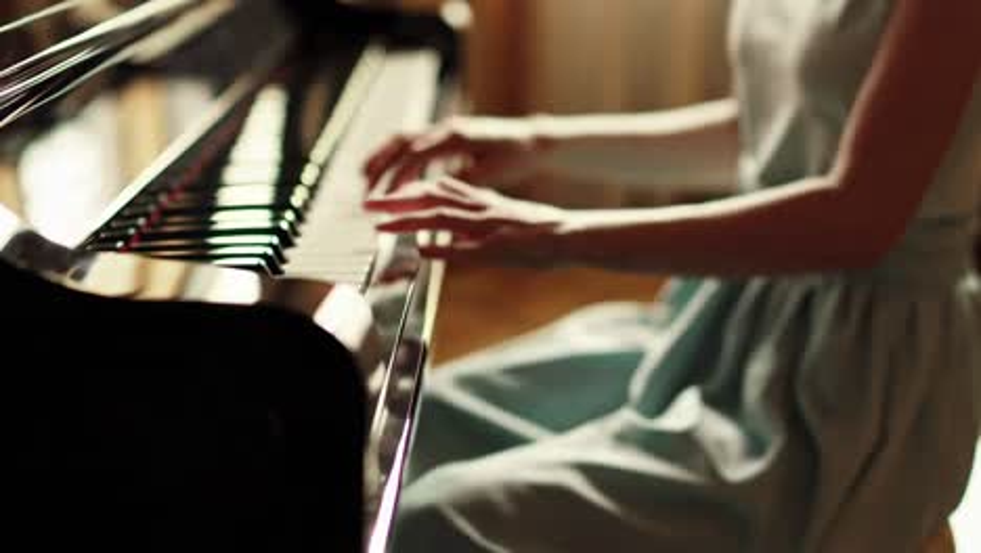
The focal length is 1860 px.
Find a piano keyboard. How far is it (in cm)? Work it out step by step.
Pixel: (286, 172)
Endpoints: (89, 248), (437, 76)
Span in the image = √((437 - 89)² + (248 - 76)²) = 388 px
Physical span ≈ 38.0 cm
Depth = focal length · physical span / span in the image = 1860 · 38.0 / 388 = 182.2 cm
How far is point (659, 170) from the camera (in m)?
2.162
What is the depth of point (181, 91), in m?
2.097
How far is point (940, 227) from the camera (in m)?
1.779
